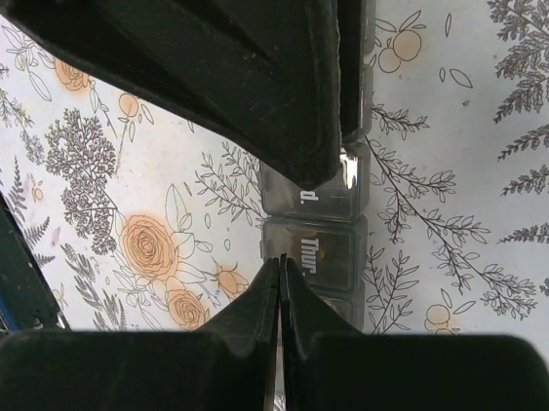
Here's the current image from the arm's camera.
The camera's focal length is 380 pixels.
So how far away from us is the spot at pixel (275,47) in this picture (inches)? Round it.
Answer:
Close to 3 in.
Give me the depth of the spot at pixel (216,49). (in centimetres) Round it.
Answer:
That's 8 cm.
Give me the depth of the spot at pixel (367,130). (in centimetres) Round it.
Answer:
It's roughly 15 cm from the lens.
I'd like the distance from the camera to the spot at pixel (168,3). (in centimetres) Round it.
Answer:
It's about 7 cm away.
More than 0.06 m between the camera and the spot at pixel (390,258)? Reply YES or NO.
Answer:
YES
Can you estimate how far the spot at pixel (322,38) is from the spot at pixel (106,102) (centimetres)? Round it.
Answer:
I get 16 cm.
